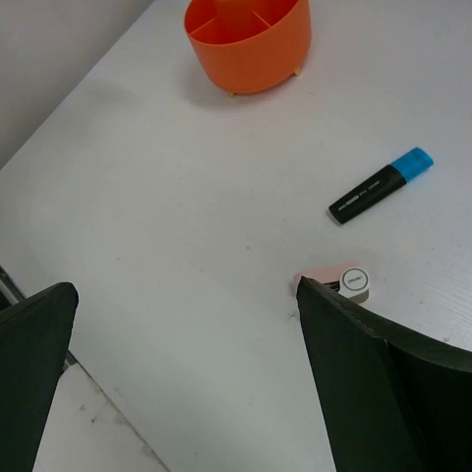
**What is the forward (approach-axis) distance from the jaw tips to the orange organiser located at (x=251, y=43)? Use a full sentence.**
Along the tool axis, the orange organiser located at (x=251, y=43) sits beyond the tool tip by 35.7 cm.

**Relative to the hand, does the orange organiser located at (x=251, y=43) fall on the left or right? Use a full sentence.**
To bring the tool in line with the orange organiser located at (x=251, y=43), nudge it right.

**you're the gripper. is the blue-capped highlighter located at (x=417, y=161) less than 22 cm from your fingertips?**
No

